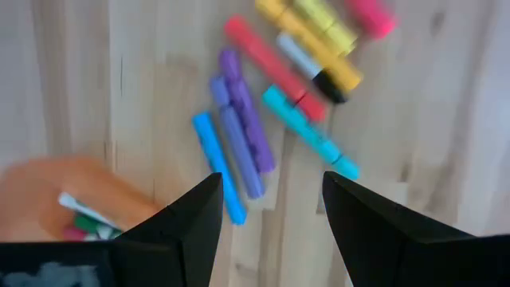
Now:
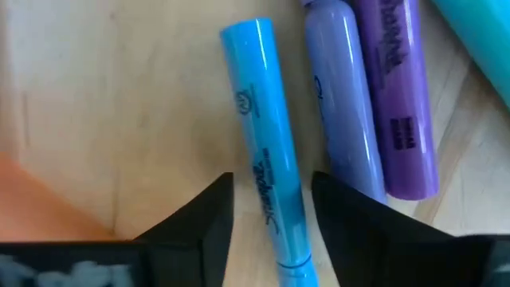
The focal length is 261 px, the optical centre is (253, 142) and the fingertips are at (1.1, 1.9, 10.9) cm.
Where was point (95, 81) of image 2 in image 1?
[146, 139]
